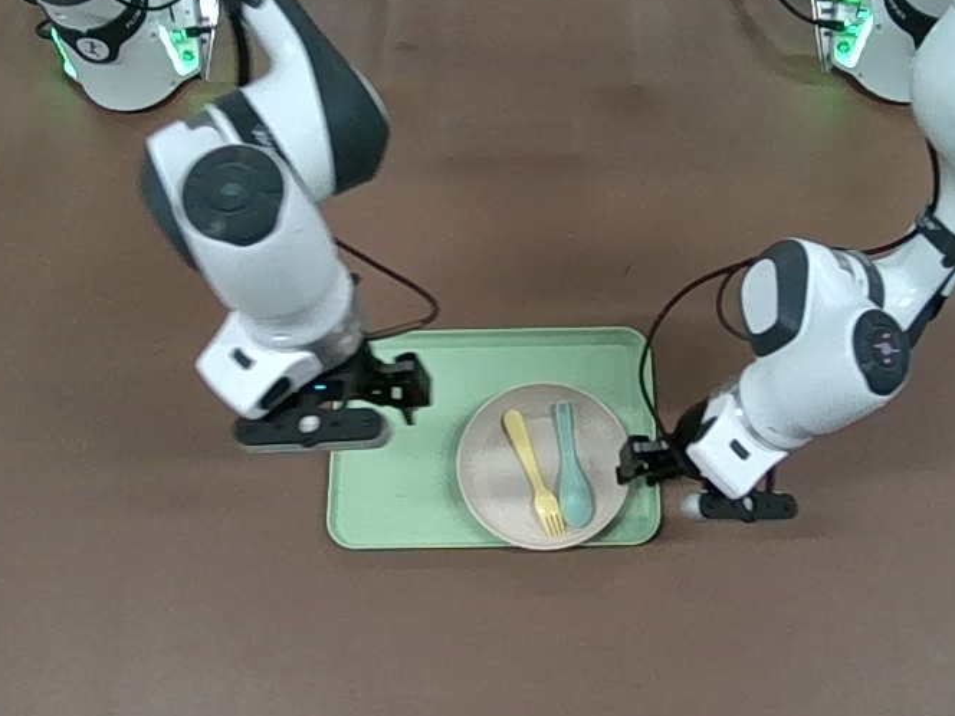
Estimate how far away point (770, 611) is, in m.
1.049
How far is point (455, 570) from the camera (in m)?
1.074
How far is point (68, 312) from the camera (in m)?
1.200
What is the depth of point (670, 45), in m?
1.327
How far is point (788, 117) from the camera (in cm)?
128.5
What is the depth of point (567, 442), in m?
1.107
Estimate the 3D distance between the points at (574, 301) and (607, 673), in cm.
44.9
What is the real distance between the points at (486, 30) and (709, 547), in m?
0.775
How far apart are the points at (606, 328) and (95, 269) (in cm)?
66.0
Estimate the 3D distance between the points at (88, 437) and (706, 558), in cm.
74.6
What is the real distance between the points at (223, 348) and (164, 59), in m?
0.732
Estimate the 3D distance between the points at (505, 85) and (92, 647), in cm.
87.2
